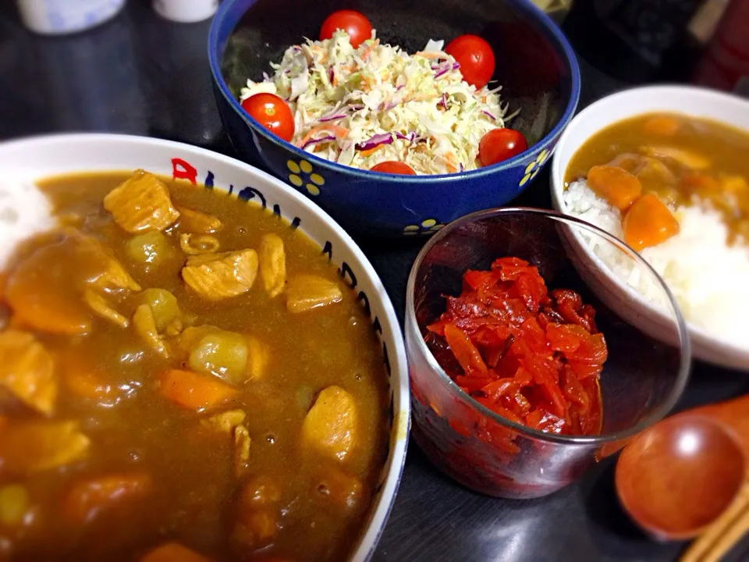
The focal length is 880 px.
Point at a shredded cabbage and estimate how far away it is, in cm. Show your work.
Location: (382, 104)
Opposite edges: (249, 81), (504, 126)
Apparent size = √((504 − 249)² + (126 − 81)²) = 259 px
Physical size ≈ 11.5 cm
Depth = focal length × physical size ÷ apparent size = 880 × 11.5 ÷ 259 = 39.1 cm
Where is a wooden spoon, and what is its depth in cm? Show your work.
Location: (682, 474)
Opposite edges: (632, 517), (746, 415)
Apparent size = √((746 − 632)² + (517 − 415)²) = 153 px
Physical size ≈ 5.3 cm
Depth = focal length × physical size ÷ apparent size = 880 × 5.3 ÷ 153 = 30.5 cm
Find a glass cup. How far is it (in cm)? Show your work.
Location: (622, 375)
Opposite edges: (482, 492), (592, 227)
Apparent size = √((592 − 482)² + (492 − 227)²) = 287 px
Physical size ≈ 9.8 cm
Depth = focal length × physical size ÷ apparent size = 880 × 9.8 ÷ 287 = 30.0 cm
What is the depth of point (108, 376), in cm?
28.1
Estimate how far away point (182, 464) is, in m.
0.272
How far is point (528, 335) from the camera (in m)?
0.304
